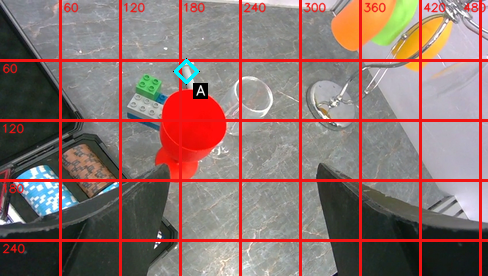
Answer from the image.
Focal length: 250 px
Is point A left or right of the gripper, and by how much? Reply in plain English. Close to 4.7 inches to the left.
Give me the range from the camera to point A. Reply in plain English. 19.7 inches or so.
